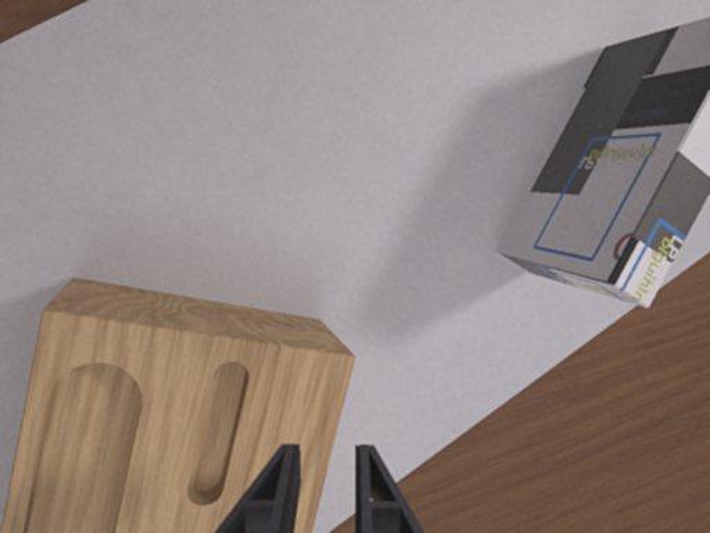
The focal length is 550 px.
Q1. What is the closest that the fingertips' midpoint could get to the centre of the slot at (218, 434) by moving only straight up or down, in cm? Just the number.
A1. 2.8

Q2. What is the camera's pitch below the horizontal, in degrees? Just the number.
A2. 70

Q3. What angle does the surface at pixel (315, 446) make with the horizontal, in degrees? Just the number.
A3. 0

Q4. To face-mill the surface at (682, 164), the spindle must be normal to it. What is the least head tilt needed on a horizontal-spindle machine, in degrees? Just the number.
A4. 89

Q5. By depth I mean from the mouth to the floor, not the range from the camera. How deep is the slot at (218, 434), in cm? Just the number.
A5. 0.9

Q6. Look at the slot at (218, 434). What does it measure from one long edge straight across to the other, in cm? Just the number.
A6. 1.2

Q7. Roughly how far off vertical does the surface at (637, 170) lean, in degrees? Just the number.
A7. 0

